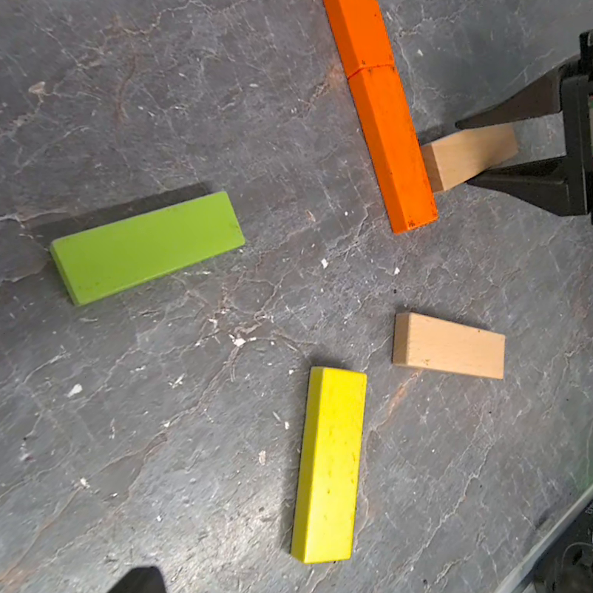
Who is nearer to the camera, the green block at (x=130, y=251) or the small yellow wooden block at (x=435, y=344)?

green block

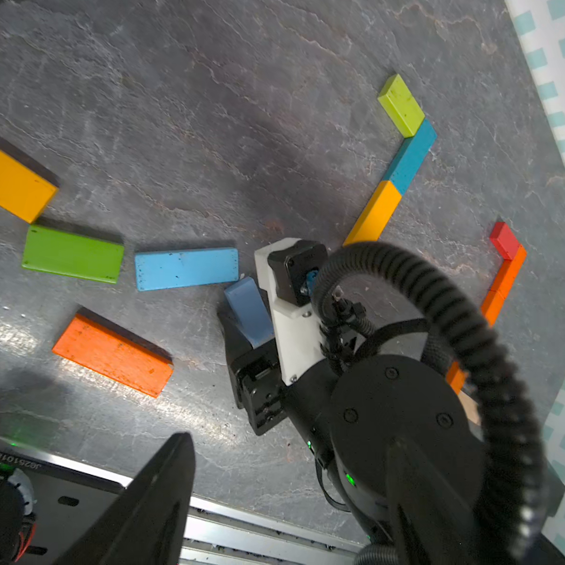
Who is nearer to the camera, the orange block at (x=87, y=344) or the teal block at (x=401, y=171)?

orange block

